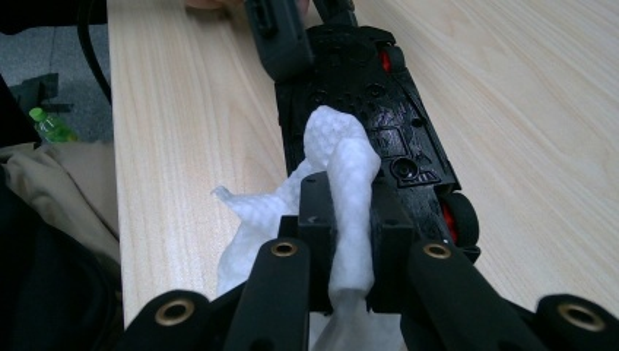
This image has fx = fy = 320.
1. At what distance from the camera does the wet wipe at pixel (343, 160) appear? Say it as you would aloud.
nine centimetres
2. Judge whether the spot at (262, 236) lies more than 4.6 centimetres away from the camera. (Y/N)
Y
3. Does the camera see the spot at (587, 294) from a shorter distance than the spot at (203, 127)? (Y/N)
Y
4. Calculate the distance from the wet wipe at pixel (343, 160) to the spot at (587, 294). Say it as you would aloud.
thirteen centimetres
